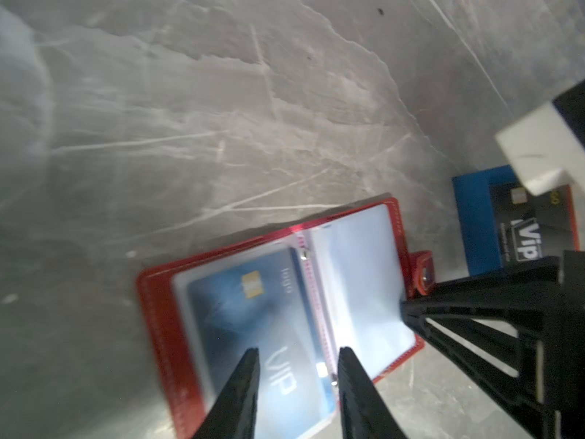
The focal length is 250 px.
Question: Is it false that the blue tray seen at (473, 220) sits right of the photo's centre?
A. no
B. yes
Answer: A.

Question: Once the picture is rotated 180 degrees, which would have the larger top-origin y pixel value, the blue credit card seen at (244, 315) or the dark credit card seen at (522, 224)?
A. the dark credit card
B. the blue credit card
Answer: A.

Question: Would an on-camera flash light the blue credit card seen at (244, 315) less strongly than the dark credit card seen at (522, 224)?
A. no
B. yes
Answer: A.

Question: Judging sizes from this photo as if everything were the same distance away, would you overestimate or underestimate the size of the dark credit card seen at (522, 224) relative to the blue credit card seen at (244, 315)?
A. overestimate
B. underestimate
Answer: B.

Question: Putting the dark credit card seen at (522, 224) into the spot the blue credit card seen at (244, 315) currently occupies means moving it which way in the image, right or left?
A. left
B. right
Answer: A.

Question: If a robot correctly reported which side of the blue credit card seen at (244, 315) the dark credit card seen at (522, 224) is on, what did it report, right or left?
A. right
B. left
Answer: A.

